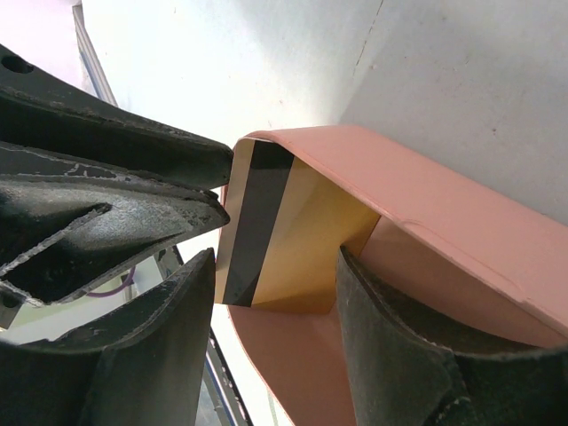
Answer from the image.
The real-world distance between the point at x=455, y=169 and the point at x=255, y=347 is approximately 10 centimeters.
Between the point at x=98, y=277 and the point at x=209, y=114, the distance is 15 centimeters.
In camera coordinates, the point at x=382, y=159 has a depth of 11 centimeters.
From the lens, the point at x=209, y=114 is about 26 centimeters away.
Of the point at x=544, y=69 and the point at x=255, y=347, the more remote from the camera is the point at x=255, y=347.
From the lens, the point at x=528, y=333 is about 10 centimeters away.
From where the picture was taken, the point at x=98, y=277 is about 14 centimeters away.
